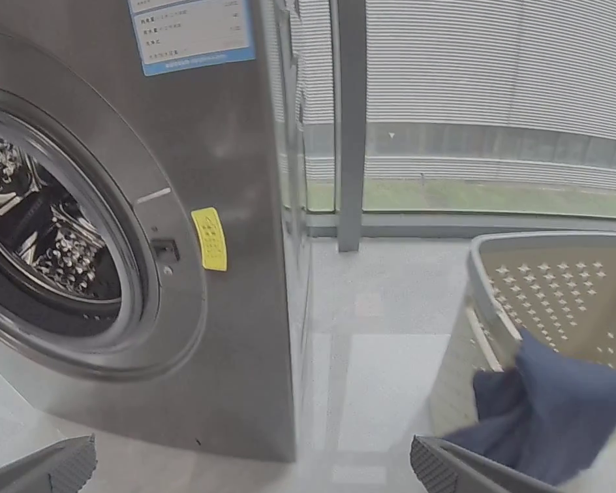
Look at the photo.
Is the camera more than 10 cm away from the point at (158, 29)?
yes
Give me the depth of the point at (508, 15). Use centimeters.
I'd estimate 75.7 cm.
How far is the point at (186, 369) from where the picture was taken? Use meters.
It's roughly 0.355 m from the lens.
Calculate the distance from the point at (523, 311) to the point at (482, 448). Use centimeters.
30.0 cm or so.
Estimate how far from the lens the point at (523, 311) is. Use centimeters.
55.0 cm.
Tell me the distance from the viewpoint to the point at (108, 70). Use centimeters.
It's 17.2 cm away.
